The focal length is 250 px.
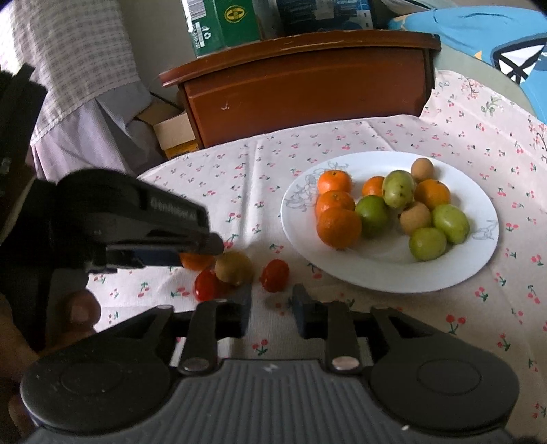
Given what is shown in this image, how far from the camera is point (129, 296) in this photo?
20.0 centimetres

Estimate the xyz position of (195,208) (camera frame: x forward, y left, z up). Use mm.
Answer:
(128, 38, 11)

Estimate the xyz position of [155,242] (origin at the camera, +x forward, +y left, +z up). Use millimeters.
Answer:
(122, 59, -7)

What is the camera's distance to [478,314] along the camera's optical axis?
115 millimetres

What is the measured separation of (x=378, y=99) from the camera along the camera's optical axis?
370 millimetres

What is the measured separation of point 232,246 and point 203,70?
299 millimetres

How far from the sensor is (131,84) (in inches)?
20.33

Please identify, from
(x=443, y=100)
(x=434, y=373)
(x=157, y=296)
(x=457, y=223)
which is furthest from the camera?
(x=443, y=100)

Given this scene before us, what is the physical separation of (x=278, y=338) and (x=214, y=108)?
38.2cm

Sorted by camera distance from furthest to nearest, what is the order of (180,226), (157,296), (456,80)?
(456,80) → (157,296) → (180,226)

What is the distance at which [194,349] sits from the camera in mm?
62

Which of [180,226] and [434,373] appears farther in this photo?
[180,226]

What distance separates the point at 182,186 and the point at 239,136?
0.486 feet

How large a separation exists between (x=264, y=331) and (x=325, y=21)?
2.112 ft

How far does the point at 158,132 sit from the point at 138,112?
9.3cm

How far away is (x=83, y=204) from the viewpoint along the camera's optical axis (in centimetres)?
7.8

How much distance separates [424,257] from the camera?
0.150m

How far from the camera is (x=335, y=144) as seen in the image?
13.39 inches

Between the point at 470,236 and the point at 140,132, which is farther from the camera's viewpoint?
the point at 140,132

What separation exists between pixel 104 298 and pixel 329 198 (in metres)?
0.228

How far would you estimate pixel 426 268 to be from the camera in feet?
0.474

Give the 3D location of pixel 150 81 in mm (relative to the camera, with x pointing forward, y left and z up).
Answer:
(667, 393, 489)

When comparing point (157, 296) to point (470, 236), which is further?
point (157, 296)
